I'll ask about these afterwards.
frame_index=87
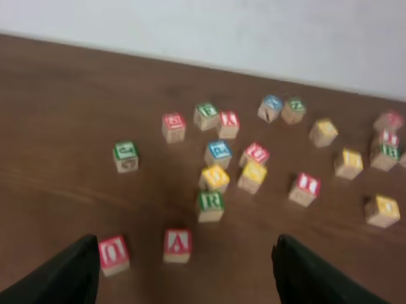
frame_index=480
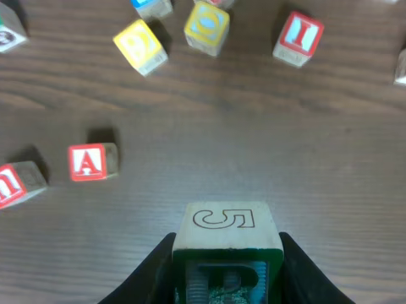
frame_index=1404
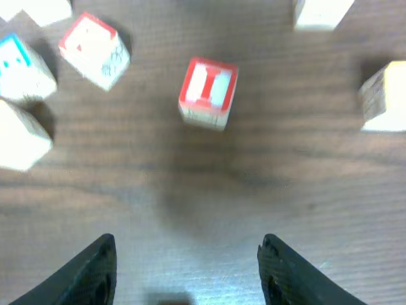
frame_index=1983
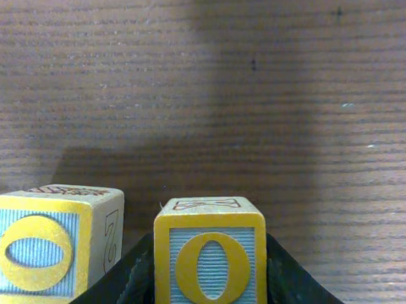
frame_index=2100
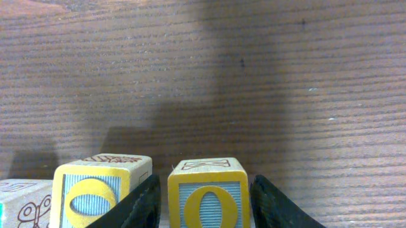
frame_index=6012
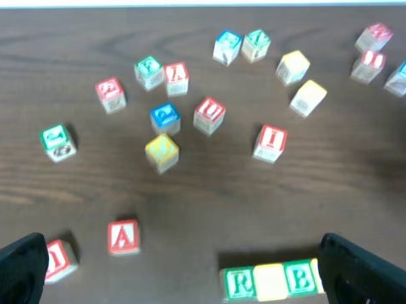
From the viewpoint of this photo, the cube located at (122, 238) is 27.8 cm away.
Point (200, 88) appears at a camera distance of 40.8 cm.
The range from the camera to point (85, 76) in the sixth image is 39.8 cm.
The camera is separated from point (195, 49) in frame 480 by 25.9 cm.
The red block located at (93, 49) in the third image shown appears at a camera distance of 17.3 cm.
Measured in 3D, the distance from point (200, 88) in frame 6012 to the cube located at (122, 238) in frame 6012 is 23.8 cm.
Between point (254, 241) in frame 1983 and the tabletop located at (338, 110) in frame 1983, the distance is 6.2 cm.
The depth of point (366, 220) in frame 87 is 42.2 cm.
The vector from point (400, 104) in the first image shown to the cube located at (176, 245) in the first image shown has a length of 60.4 cm.
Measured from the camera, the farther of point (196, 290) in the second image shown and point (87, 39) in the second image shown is point (87, 39) in the second image shown.
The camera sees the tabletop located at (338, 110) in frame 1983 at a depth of 10.3 cm.
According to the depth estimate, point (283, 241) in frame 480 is 8.5 cm from the camera.
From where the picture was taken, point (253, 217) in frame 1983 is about 7.4 cm away.
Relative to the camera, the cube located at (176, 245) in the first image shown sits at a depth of 31.7 cm.
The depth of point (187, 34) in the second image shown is 23.0 cm.
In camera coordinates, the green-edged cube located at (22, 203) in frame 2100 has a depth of 8.5 cm.
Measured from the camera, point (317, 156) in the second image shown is 25.5 cm away.
